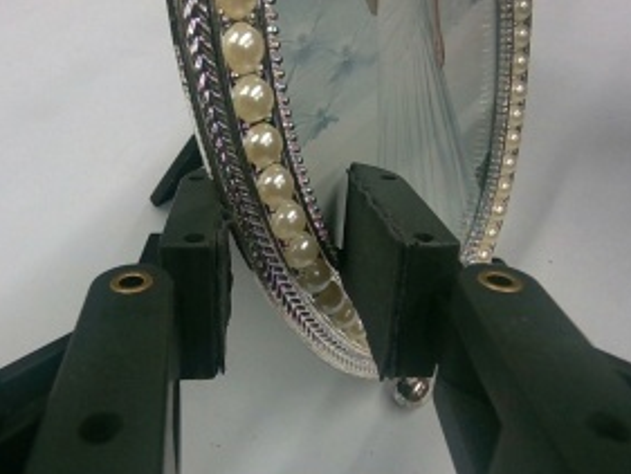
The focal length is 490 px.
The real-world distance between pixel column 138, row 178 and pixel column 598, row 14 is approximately 32cm.
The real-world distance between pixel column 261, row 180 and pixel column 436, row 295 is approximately 4cm.
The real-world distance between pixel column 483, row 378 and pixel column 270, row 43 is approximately 6cm.
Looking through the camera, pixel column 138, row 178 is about 21cm away.
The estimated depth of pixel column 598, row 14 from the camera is 34cm.
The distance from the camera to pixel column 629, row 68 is 30cm.
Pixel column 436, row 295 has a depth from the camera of 8cm.
